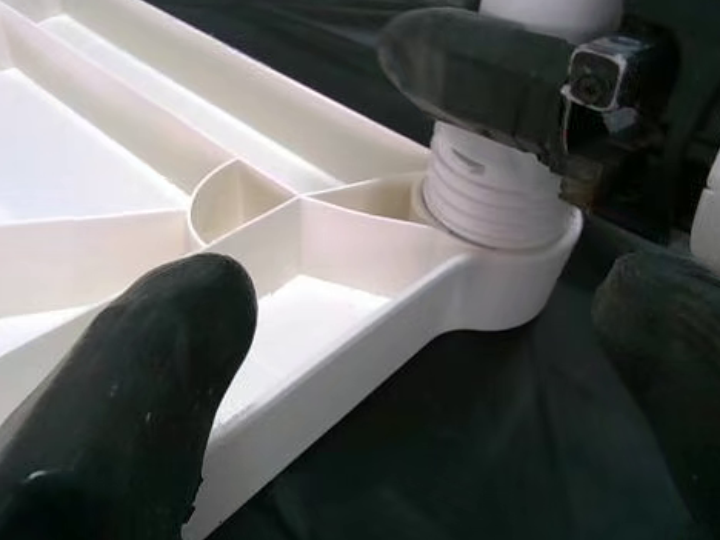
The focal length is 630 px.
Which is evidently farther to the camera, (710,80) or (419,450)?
(419,450)

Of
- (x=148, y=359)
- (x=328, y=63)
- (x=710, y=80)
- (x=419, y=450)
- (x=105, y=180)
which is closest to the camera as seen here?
(x=148, y=359)

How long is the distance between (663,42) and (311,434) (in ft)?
0.350

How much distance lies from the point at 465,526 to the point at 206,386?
8.6cm

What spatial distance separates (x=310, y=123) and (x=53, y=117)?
10.1 centimetres

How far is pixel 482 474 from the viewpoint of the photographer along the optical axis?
0.497 ft

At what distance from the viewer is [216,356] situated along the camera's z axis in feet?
0.274

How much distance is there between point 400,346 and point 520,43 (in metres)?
0.075

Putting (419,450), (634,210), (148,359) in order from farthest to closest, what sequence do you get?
(419,450) > (634,210) > (148,359)

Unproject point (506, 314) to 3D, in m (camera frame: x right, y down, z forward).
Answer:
(0.041, 0.012, 0.172)

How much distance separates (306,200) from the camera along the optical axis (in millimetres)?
164

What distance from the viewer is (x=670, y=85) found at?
11.2 centimetres

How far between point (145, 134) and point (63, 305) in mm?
73

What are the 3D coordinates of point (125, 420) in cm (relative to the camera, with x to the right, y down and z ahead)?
(-2.3, 1.5, 6.1)

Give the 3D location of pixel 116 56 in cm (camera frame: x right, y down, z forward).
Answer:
(-11.0, -9.6, 28.0)

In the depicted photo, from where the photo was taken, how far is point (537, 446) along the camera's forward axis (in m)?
0.158

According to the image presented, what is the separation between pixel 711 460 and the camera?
0.230 ft

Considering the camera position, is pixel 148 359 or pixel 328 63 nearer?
pixel 148 359

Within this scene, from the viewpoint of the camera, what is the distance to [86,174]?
21.4 cm

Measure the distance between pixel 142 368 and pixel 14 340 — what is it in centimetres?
11.3

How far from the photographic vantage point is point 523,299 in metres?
0.170

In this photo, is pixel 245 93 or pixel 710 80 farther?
pixel 245 93

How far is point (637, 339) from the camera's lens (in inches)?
3.25
